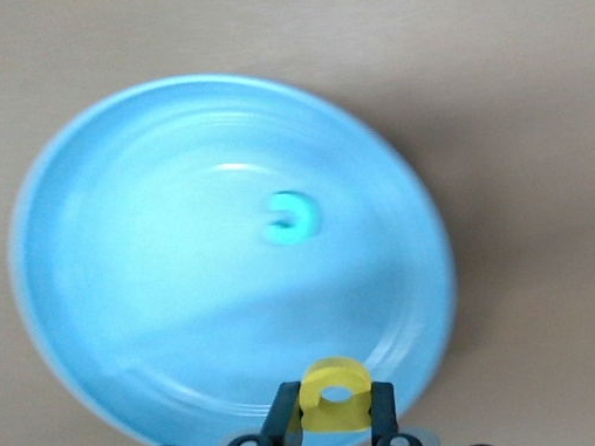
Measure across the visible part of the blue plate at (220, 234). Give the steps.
Actual span ≈ 19.5 cm
Edge pixels: (19, 304), (435, 211)
Span in pixels = √((435 − 19)² + (304 − 211)²) = 426 px
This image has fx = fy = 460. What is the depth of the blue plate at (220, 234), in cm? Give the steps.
Depth = focal length × actual span ÷ span in pixels = 460 × 19.5 ÷ 426 = 21.1 cm
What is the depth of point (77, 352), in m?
0.224
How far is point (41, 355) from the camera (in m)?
0.246
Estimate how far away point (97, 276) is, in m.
0.220
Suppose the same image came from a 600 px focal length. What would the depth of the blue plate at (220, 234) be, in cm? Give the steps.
Depth = focal length × actual span ÷ span in pixels = 600 × 19.5 ÷ 426 = 27.5 cm
